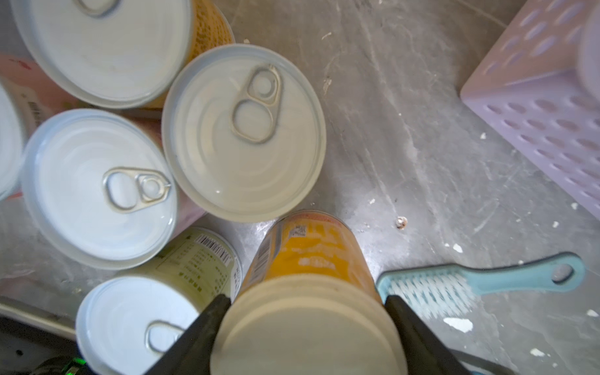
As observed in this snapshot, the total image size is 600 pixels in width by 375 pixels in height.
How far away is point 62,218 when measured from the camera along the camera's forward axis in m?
0.113

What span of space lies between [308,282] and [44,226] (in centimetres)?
13.8

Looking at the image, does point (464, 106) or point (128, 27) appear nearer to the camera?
point (128, 27)

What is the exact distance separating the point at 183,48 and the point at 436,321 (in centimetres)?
25.4

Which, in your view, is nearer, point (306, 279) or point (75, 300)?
point (306, 279)

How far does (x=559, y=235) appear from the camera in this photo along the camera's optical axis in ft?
0.557

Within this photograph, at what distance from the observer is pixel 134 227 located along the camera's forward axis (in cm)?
11.3

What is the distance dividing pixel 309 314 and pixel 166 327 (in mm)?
103

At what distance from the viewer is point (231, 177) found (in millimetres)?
106

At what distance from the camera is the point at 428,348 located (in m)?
0.067

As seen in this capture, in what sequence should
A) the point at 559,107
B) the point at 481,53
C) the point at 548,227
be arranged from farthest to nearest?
the point at 548,227 > the point at 481,53 > the point at 559,107

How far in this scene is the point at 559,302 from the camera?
7.18 inches

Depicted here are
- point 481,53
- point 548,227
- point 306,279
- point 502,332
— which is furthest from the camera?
point 502,332

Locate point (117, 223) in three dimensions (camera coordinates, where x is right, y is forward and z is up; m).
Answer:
(-0.092, 0.113, -0.017)

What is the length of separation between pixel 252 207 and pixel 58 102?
0.120 meters

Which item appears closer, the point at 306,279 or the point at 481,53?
the point at 306,279

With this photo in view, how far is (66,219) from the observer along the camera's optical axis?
113 millimetres

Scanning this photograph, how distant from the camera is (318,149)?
4.00 inches

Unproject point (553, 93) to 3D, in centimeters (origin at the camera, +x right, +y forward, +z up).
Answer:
(10.6, 8.9, 3.7)

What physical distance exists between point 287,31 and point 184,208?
0.406 ft

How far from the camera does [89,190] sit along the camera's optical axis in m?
0.109

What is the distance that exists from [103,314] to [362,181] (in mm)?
175

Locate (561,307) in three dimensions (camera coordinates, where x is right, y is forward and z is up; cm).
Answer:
(22.1, 18.3, -9.5)
